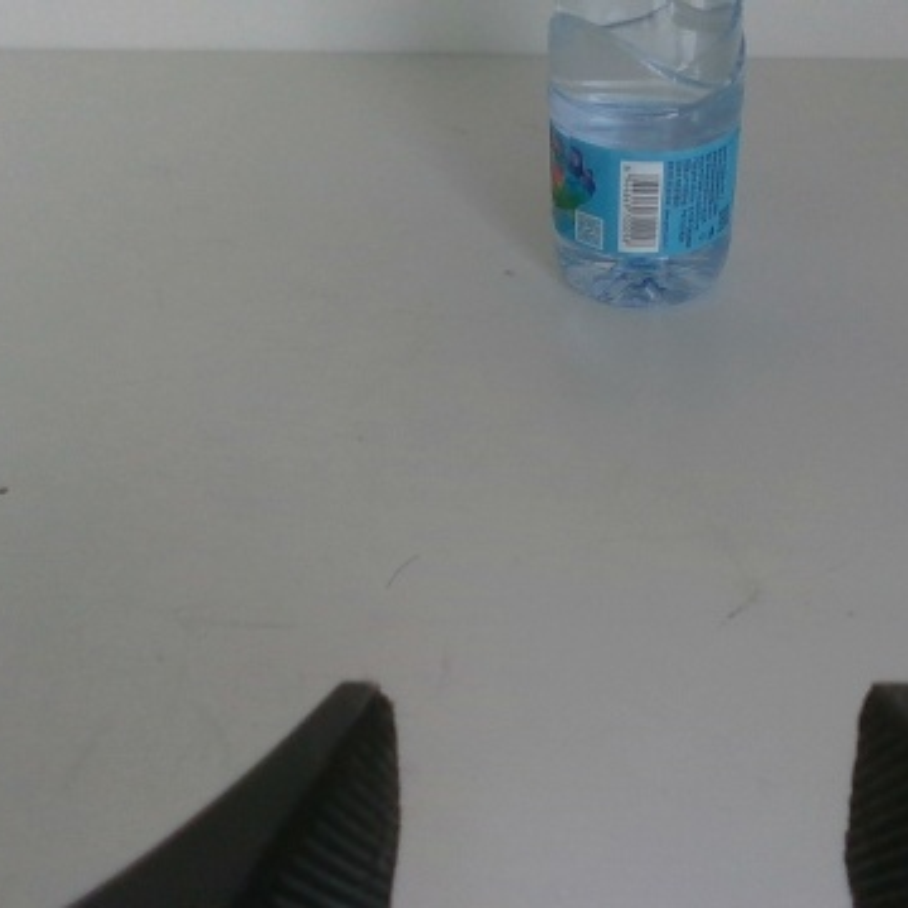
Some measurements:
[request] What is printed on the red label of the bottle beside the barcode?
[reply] The label is blue, not red; small text is printed beside the barcode.
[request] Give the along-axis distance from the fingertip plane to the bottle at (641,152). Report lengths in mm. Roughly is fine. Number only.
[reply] 278
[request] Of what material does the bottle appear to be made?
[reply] The bottle appears to be made of clear plastic.
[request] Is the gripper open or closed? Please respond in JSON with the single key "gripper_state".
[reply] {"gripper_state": "open"}
